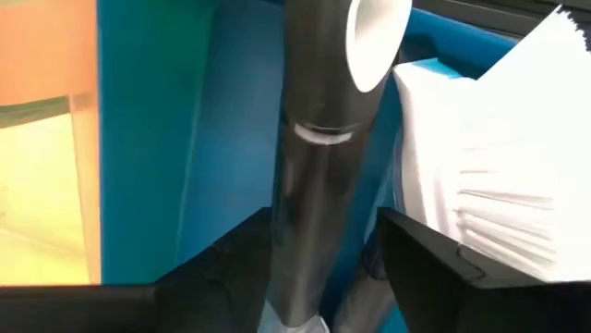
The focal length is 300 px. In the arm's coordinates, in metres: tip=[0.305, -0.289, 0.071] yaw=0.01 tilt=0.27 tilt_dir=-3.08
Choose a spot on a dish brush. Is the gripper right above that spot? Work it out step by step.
Dish brush: pixel (323, 139)
Going straight down, the gripper lands at: (327, 218)
Offset right in the image ≈ 0.000 m
Offset up in the image ≈ 0.034 m
Image right, in the arm's axes = (cos(yaw), sin(yaw)) = (cos(0.01), sin(0.01)) = (1.000, 0.010)
Image up, in the arm's axes = (-sin(yaw), cos(yaw)) = (-0.010, 1.000)
Move = offset right × image right + offset up × image up = 0.000 × (1.000, 0.010) + 0.034 × (-0.010, 1.000) = (0.000, 0.034) m
Target = tip + move = (0.305, -0.289) + (0.000, 0.034) = (0.305, -0.255) m
Distance to move = √(0.000² + 0.034²) = 0.034 m
Lined up (within 0.02 m)? 0.034 ≥ 0.02, so no
